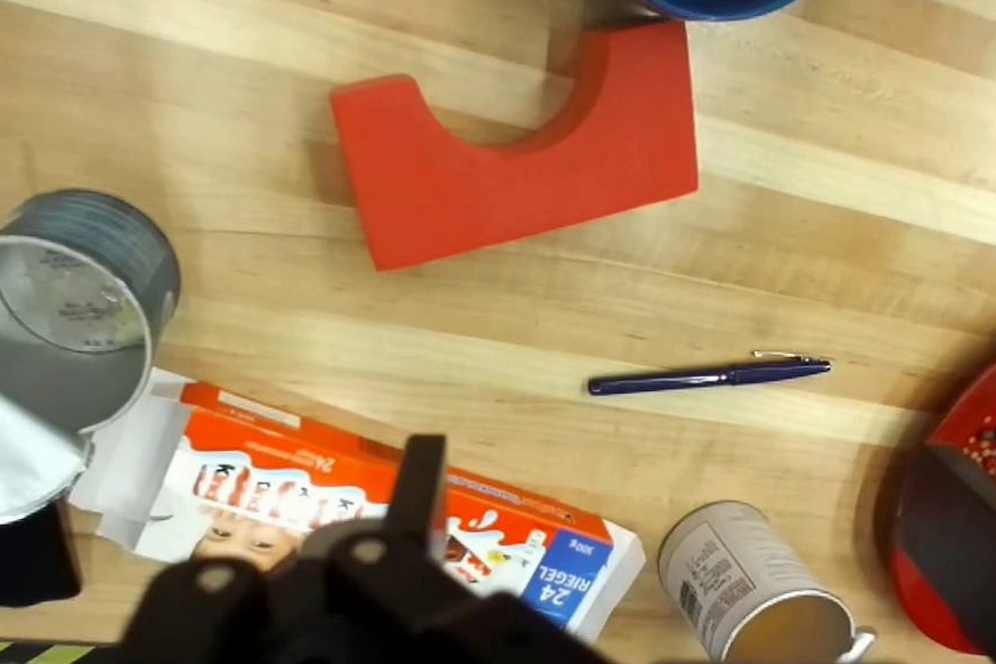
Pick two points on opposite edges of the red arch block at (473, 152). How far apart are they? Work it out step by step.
Actual span ≈ 14.9 cm
Opposite edges: (352, 182), (691, 100)
Apparent span = √((691 - 352)² + (182 - 100)²) = 349 px
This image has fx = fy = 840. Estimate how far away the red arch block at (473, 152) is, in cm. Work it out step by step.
Depth = focal length · actual span / apparent span = 840 · 14.9 / 349 = 35.9 cm
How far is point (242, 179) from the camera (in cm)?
36.4
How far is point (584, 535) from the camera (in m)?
0.451
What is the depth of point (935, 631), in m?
0.569
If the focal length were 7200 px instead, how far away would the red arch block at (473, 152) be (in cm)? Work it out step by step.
Depth = focal length · actual span / apparent span = 7200 · 14.9 / 349 = 307.4 cm
